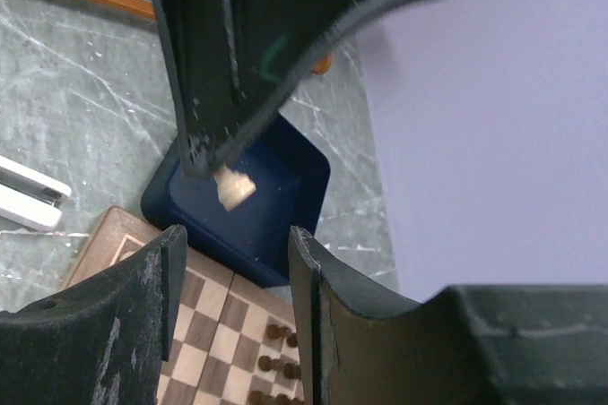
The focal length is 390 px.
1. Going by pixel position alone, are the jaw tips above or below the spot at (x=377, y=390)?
In the picture, the jaw tips are above the spot at (x=377, y=390).
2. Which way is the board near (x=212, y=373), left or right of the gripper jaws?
Left, no doubt.
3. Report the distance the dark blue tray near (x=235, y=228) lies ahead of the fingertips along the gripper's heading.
It's 177 millimetres.
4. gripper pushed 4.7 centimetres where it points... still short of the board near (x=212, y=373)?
No
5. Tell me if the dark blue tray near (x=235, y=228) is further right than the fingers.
No
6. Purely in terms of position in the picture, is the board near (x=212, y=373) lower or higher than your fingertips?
The board near (x=212, y=373) is lower in the picture.
